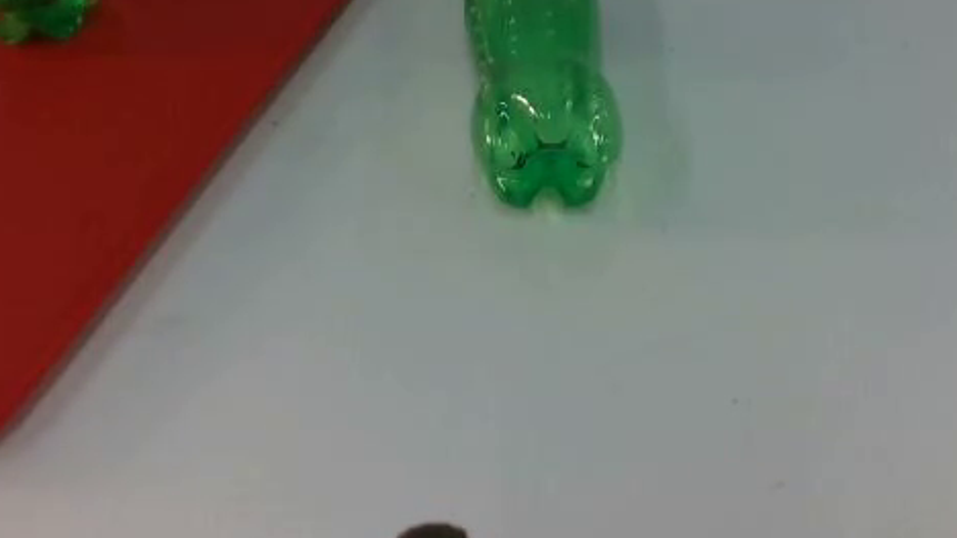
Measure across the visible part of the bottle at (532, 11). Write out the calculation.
Actual size: about 5.7 cm
Opposite edges: (466, 16), (598, 8)
Size in pixels = sqrt((598 - 466)^2 + (16 - 8)^2) = 132 px
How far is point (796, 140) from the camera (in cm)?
53.3
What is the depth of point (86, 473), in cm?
44.2
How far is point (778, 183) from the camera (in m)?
0.52
